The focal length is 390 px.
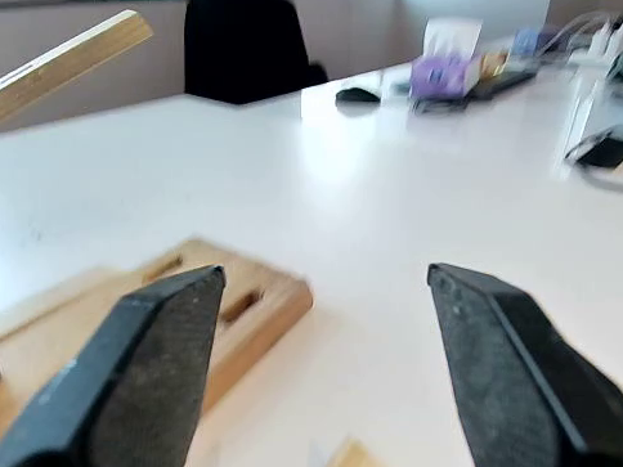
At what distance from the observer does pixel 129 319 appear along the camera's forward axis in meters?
0.07

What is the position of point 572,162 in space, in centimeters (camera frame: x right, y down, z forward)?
(33.5, -9.1, 48.4)

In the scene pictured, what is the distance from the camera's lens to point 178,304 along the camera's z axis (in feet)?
0.26

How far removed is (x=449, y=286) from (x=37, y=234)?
0.46 meters

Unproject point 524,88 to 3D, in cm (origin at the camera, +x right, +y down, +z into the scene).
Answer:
(48.9, -33.4, 88.0)

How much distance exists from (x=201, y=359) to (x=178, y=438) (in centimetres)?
1.7

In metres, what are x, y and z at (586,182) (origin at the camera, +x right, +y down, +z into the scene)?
(0.321, -0.060, 0.437)

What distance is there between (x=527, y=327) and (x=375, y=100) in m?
0.84

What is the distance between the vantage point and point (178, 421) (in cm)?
7.5

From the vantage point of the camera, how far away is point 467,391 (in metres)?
0.07

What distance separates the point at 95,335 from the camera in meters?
0.07

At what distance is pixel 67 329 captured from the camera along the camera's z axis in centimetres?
26.1

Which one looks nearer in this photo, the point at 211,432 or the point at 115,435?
the point at 115,435

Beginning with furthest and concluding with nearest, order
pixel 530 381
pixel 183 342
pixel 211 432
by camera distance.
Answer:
pixel 211 432, pixel 183 342, pixel 530 381

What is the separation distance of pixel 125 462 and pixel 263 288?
21.6 centimetres

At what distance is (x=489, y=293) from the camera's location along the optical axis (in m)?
0.07

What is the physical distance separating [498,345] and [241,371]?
19.9cm

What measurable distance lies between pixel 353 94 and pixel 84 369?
34.07 inches

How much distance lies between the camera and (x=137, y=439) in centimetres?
6.2

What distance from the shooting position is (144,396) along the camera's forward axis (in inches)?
2.54

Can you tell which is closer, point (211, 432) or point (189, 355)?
point (189, 355)

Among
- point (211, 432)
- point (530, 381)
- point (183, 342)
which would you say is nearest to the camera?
point (530, 381)
